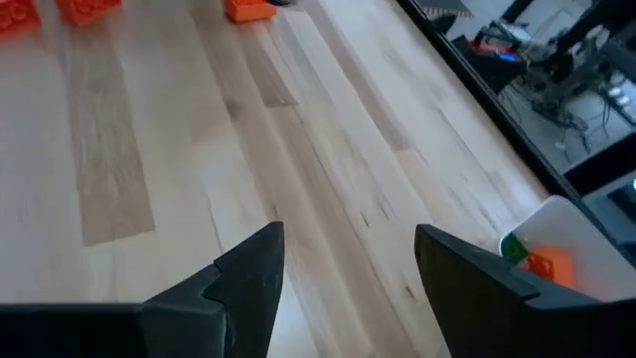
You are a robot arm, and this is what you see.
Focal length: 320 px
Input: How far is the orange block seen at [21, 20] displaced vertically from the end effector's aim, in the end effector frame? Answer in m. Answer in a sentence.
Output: In gripper coordinates, the vertical delta from the gripper's pointing axis to the orange block seen at [21, 20] is 0.090 m up.
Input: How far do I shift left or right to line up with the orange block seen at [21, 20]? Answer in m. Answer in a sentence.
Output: The sideways correction needed to align the end effector with the orange block seen at [21, 20] is 0.292 m left.
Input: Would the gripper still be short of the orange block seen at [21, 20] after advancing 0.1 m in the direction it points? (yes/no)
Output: yes
